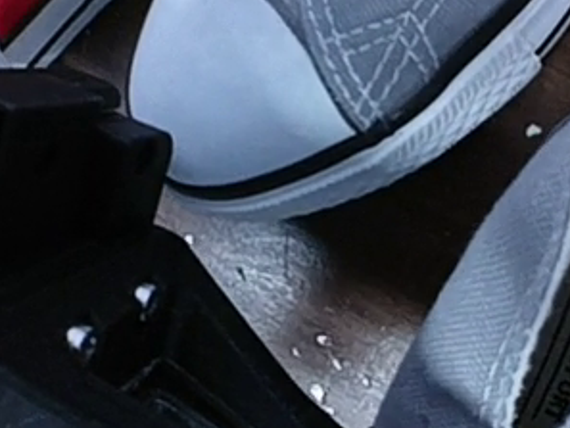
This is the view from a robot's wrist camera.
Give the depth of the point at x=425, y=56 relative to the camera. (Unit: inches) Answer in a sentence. Looking through the camera, the point at x=425, y=56 is about 4in away.
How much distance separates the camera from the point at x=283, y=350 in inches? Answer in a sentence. Seen from the camera, the point at x=283, y=350 lies at a depth of 7in.
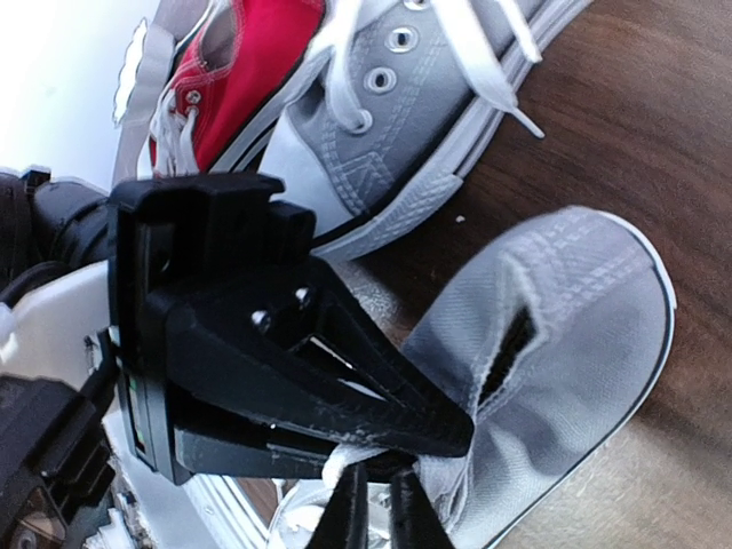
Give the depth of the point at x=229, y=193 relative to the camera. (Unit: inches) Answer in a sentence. Looking through the camera, the point at x=229, y=193 is about 4in away.
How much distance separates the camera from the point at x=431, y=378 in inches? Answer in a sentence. Seen from the camera, the point at x=431, y=378 lies at a depth of 4in.
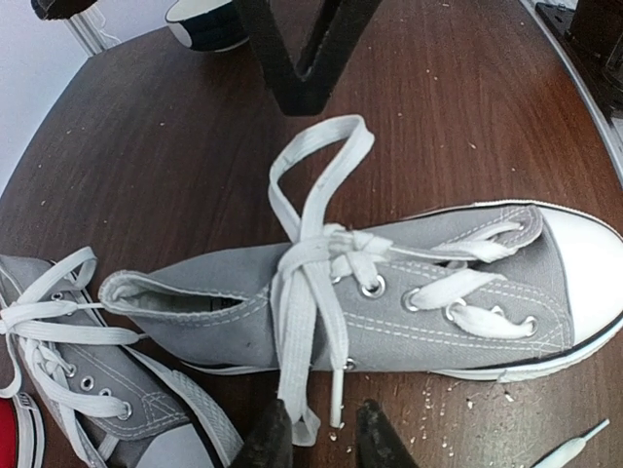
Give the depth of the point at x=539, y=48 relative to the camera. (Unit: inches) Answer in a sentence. Looking through the camera, the point at x=539, y=48 is about 9in away.
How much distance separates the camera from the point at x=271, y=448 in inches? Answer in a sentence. Seen from the camera, the point at x=271, y=448 lies at a depth of 3in.
